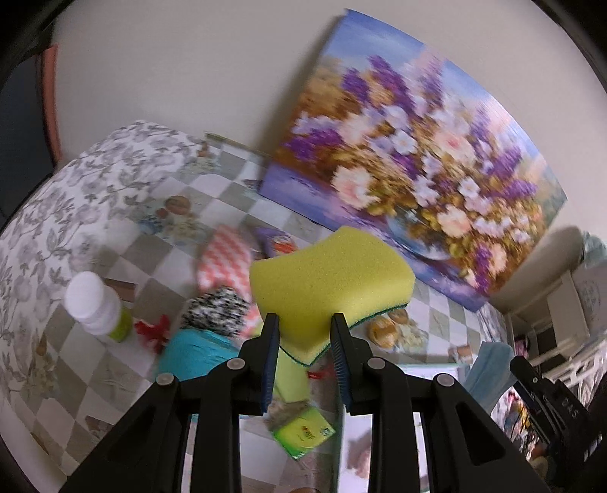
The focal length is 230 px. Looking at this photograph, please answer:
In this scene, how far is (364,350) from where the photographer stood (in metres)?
0.086

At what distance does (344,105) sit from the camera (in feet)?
1.002

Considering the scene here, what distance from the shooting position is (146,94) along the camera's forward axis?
40.8 cm

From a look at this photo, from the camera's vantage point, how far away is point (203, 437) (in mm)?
42

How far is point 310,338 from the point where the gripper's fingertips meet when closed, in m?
0.014

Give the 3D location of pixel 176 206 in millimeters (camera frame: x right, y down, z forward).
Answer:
(-217, -93, 351)

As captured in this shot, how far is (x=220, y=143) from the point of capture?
16.73 inches

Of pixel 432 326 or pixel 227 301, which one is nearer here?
pixel 227 301

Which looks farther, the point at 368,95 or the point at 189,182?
the point at 189,182

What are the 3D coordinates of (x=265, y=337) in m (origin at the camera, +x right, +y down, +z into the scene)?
(-0.016, 0.033, 0.094)

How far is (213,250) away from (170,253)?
77 mm

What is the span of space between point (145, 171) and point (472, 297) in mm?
773

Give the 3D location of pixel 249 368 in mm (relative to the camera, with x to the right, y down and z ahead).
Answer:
(-19, 38, 75)

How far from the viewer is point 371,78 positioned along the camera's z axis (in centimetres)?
26.9

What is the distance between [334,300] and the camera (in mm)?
122

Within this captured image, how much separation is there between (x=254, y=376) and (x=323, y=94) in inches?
15.15

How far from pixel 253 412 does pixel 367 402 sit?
37 mm

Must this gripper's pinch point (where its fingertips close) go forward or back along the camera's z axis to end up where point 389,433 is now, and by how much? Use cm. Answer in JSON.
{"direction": "back", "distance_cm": 8.7}

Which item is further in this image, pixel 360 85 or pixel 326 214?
pixel 326 214

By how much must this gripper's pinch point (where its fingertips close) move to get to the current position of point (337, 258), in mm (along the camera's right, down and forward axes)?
(21, -36, 10)

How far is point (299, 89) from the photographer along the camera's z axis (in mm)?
364

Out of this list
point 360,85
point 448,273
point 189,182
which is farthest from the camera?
point 448,273

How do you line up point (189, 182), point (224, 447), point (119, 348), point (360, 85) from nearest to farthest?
point (224, 447)
point (119, 348)
point (360, 85)
point (189, 182)

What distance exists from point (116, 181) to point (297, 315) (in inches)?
18.15

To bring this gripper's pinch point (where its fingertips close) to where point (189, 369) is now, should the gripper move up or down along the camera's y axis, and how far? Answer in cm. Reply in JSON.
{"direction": "down", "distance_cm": 5.9}

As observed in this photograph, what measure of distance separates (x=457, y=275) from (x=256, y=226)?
1.392 feet

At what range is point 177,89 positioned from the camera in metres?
0.396
